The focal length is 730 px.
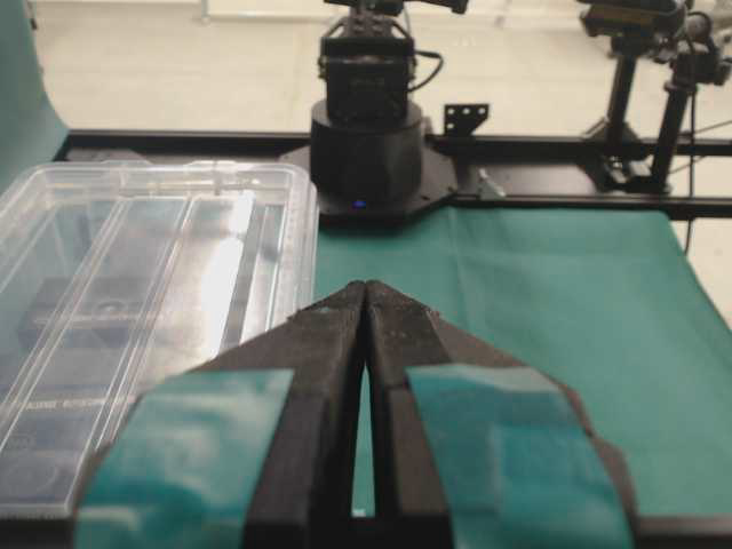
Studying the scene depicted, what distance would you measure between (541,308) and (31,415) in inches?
17.15

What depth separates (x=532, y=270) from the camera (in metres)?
0.70

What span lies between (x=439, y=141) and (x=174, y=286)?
1.697ft

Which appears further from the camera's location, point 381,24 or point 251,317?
point 381,24

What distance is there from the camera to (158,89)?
9.651 ft

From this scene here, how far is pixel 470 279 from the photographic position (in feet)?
2.25

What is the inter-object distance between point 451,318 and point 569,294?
120mm

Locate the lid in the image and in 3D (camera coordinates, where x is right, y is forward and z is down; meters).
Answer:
(138,287), at (-0.137, 0.466, 0.012)

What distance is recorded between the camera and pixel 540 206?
81.0cm

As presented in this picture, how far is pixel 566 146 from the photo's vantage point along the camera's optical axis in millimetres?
906

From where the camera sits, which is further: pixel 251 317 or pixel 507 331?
pixel 507 331

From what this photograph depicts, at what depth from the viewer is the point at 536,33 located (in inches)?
142.78

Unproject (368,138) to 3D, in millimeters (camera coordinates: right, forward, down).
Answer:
(16, 743, -133)

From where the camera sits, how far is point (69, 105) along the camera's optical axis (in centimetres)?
277.0

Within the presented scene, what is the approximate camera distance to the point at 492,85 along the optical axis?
295.9 cm

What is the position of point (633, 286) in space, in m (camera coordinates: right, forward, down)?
(0.262, 0.680, 0.016)

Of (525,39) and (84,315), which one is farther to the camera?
(525,39)

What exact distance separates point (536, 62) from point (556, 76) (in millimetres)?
190
